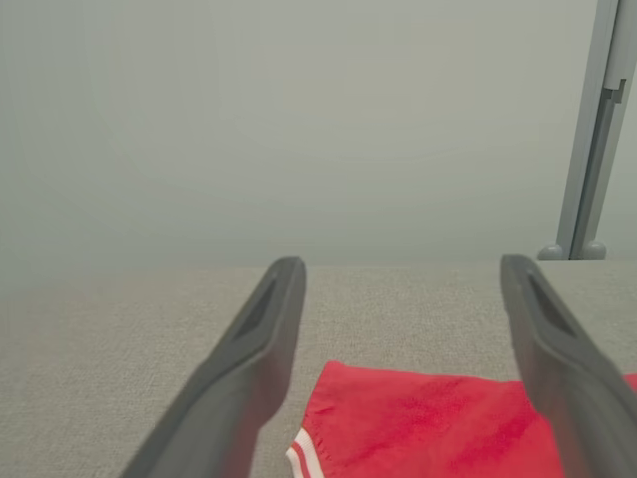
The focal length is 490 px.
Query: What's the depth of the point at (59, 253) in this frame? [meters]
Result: 0.813
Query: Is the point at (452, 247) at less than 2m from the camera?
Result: yes
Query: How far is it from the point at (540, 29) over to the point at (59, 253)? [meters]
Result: 0.772
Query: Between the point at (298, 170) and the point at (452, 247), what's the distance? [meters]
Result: 0.271
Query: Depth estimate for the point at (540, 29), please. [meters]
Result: 0.621
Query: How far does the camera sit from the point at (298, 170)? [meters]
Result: 0.734
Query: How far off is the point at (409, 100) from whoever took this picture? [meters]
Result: 0.678
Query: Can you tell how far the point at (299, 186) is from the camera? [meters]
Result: 0.745
